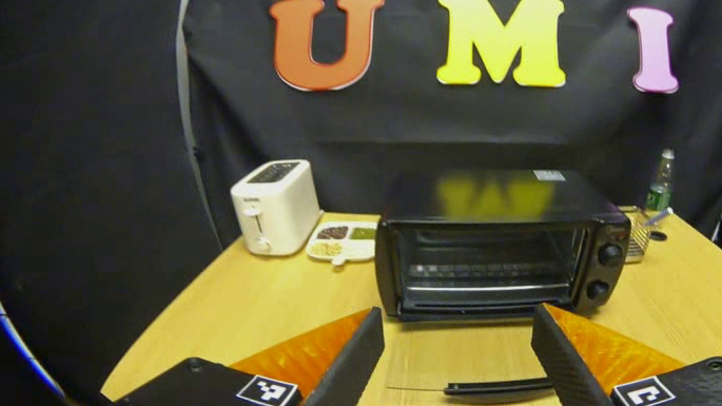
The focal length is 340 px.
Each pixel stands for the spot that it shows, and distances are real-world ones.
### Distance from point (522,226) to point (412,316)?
Approx. 220 millimeters

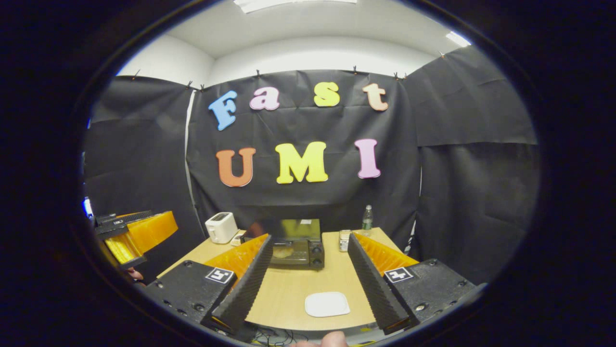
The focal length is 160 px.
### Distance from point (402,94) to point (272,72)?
Approx. 1166 millimeters

